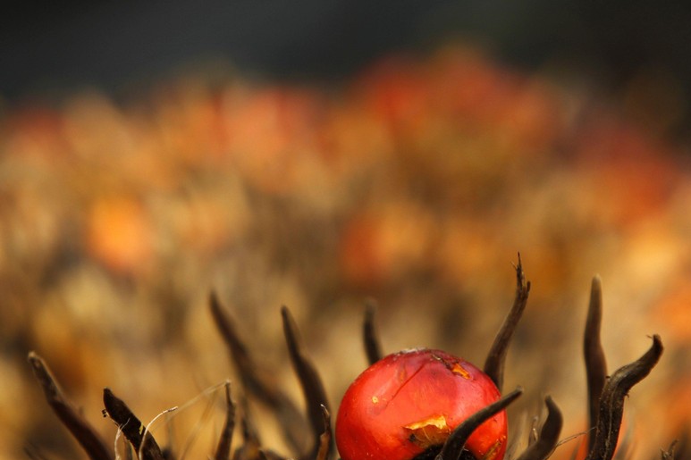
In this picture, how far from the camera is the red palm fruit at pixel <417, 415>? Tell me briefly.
The red palm fruit at pixel <417, 415> sits about 24.9 cm away.
